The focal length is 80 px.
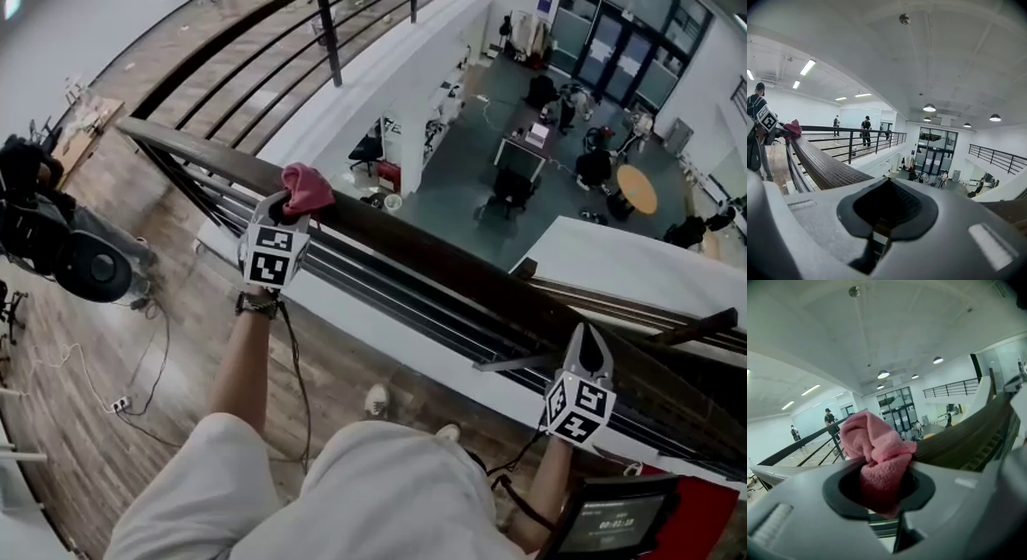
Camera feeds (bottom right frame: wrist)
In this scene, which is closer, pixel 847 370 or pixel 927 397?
pixel 847 370

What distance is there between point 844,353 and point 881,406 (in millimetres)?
5631

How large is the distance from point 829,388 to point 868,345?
3399mm

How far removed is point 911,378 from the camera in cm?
718.9

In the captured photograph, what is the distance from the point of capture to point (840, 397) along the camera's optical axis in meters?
5.827

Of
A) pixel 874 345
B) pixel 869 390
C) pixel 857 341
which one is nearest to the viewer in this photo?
pixel 857 341

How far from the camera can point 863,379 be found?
18.615 ft

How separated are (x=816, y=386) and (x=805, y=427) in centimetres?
325.5

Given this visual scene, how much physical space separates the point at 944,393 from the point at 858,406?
605.1cm

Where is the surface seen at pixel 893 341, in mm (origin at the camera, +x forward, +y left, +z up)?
(2878, -419, 3536)

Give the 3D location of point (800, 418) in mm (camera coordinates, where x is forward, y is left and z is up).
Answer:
(3787, 5885, 20)

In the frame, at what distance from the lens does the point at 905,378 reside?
7.101 m

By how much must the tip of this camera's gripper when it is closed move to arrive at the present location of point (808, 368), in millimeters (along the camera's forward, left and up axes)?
(764, 1328, 958)

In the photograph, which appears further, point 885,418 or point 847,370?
point 885,418

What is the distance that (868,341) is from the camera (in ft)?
7.960

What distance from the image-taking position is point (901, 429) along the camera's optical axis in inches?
339.46

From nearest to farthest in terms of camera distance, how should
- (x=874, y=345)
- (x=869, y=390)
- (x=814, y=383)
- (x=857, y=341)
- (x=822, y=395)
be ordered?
1. (x=857, y=341)
2. (x=874, y=345)
3. (x=814, y=383)
4. (x=822, y=395)
5. (x=869, y=390)

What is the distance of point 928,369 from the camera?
564.2 centimetres

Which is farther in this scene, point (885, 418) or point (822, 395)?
point (885, 418)

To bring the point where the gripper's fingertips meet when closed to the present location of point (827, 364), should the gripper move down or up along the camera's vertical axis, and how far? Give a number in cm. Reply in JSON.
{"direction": "up", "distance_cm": 136.4}

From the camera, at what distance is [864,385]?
22.284 ft

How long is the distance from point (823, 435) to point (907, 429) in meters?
7.681

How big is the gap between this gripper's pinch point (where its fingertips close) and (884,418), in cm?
799.2

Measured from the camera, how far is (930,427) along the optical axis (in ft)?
25.694

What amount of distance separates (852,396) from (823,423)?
2.510 m

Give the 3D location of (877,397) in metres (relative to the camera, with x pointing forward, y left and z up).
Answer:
(7.487, 0.926, 2.092)

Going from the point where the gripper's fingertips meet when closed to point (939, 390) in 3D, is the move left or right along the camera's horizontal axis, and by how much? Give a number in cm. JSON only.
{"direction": "right", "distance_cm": 408.2}
